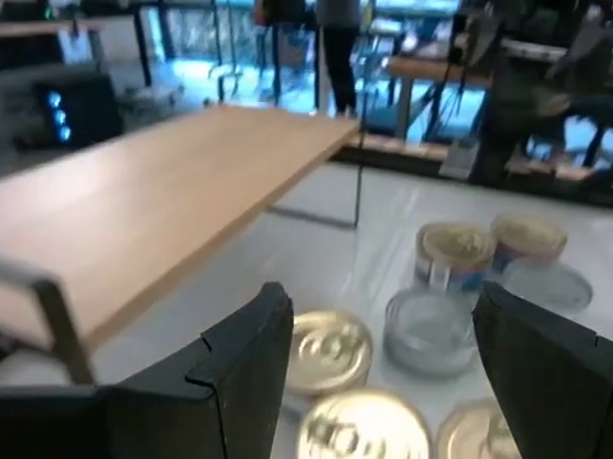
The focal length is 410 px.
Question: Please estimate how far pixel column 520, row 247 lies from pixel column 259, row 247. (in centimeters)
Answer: 31 centimeters.

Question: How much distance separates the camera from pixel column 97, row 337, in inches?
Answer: 8 inches.

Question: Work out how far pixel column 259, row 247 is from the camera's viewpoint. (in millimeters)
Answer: 531 millimeters.

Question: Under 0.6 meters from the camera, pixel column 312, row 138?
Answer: Yes.

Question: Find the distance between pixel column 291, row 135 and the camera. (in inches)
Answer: 18 inches.

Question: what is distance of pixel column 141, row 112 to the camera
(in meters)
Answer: 3.65 meters.

